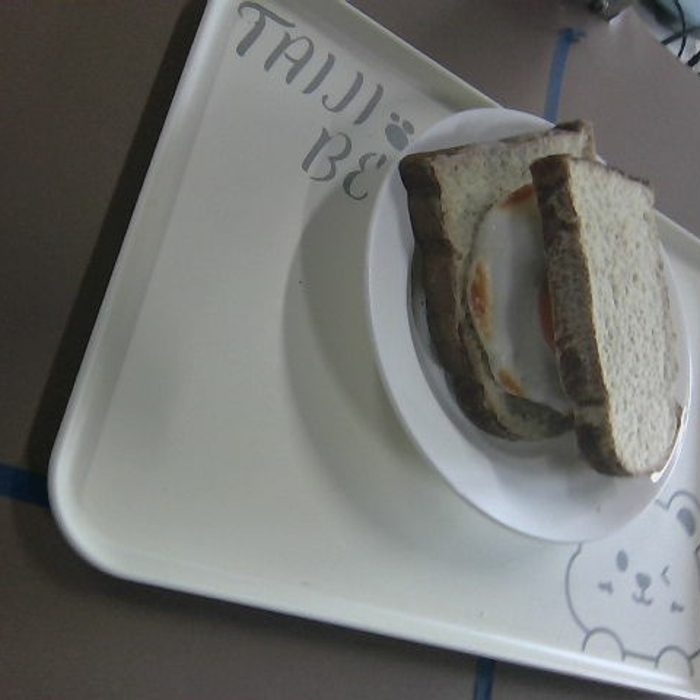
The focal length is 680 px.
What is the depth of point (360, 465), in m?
0.28
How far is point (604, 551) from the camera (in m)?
0.34
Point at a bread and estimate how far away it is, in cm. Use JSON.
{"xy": [607, 285], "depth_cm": 28.1}
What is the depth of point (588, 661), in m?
0.32
